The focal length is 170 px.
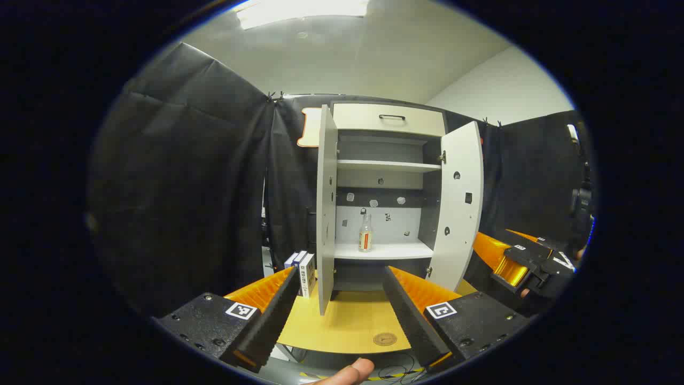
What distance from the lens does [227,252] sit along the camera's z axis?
667 mm

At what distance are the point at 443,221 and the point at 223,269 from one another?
1035mm

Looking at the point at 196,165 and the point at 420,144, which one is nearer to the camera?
the point at 196,165

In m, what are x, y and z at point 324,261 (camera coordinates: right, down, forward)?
(-0.049, 0.221, 0.469)

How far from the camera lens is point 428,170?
2.492 feet

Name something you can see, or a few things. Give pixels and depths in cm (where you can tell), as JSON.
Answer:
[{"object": "round coaster", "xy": [385, 339]}, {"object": "wooden table", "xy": [347, 326]}, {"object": "cabinet", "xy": [388, 118], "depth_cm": 61.8}]

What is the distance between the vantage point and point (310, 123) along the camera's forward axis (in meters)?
0.94

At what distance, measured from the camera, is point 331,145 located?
20.69 inches

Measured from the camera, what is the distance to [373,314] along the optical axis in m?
0.60

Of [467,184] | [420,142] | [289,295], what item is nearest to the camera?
[289,295]

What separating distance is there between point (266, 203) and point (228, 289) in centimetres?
63.4

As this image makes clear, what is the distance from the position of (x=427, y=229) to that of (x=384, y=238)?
0.830ft

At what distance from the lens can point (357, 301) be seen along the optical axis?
28.11 inches

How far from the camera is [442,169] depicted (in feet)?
2.03

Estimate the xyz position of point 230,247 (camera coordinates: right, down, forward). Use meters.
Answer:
(-0.568, 0.305, 0.705)

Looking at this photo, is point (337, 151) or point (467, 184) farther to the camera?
point (337, 151)

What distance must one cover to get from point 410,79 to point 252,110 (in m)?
2.01

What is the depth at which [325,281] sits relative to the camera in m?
0.48
